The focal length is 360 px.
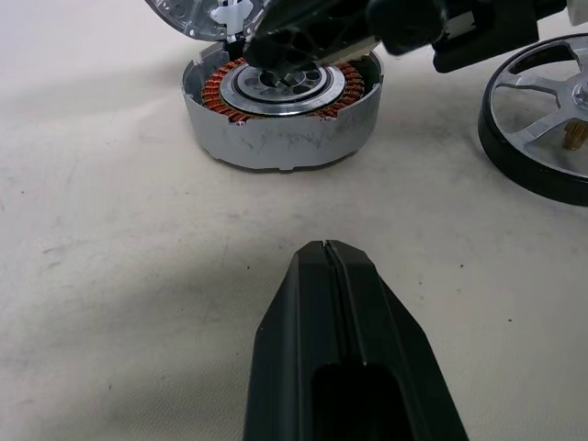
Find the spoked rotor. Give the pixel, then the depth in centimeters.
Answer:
(542, 120), 15.3 centimeters

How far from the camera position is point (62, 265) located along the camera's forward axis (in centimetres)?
13.2

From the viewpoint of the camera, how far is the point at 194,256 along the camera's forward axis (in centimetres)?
13.2

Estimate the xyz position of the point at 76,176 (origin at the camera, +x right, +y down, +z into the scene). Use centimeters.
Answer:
(-9.9, -2.0, 16.5)

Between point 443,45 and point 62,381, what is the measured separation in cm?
15.2

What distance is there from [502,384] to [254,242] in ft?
0.292

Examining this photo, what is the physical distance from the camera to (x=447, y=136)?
17.5 centimetres

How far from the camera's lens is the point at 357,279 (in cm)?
7.1

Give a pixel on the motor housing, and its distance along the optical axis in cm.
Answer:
(280, 110), 15.5 cm

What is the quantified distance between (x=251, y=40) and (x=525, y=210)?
0.401 ft

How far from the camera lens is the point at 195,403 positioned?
0.098m

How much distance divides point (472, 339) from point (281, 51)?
0.112m

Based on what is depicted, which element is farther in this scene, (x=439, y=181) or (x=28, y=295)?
(x=439, y=181)

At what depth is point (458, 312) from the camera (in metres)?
0.114

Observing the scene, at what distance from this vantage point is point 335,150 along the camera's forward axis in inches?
6.09

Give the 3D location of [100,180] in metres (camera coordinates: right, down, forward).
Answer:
(-0.086, -0.018, 0.163)

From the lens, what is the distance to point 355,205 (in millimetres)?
147

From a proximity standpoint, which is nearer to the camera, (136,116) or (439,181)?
(439,181)

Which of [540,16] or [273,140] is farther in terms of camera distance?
[273,140]
